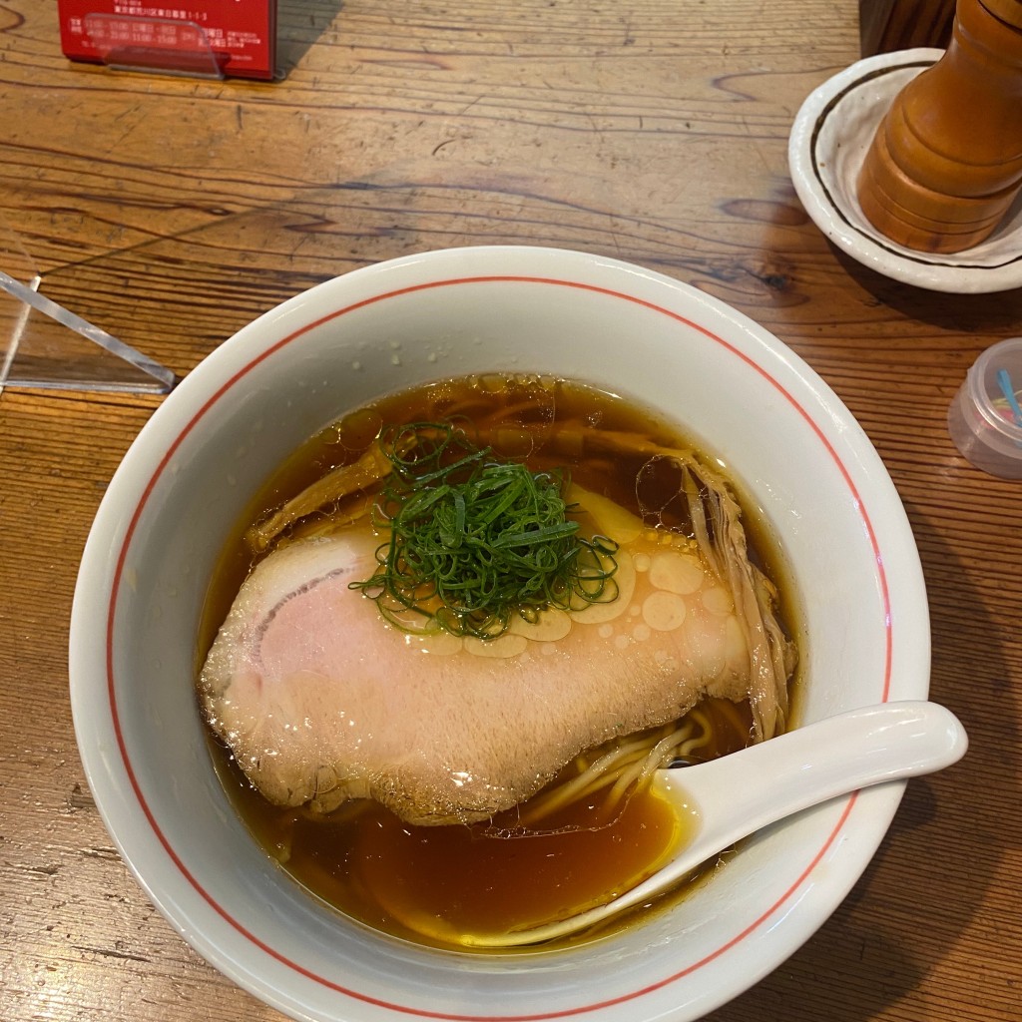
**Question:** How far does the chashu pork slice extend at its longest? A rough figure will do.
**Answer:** 13 centimetres

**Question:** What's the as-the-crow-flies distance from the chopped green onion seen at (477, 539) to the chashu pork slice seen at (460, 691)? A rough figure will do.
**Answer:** 4 centimetres

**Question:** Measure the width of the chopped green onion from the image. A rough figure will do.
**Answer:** 5 centimetres

